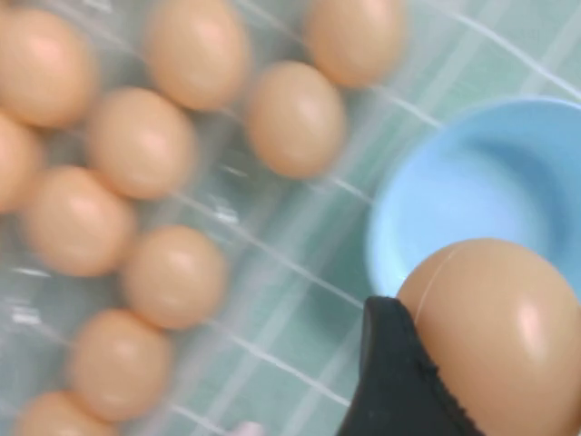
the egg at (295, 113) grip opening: 4.5 cm.
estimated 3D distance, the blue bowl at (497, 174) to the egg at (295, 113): 10.2 cm.
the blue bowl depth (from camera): 26.1 cm.
